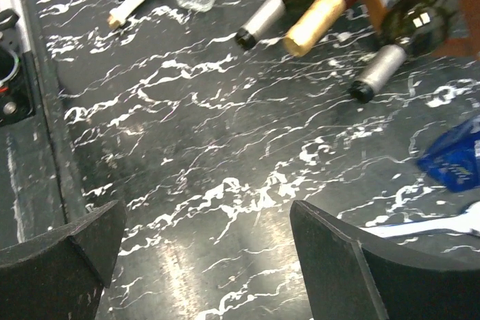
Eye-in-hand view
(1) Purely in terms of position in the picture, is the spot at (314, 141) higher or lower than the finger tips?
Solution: higher
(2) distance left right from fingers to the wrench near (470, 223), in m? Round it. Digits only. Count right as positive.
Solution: +0.32
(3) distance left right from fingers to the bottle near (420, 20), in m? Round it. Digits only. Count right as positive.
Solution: +0.24
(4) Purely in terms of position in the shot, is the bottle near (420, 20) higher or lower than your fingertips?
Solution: higher
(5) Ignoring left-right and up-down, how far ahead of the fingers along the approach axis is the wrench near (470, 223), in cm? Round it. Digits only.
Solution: 9
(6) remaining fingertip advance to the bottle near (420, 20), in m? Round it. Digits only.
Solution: 0.25
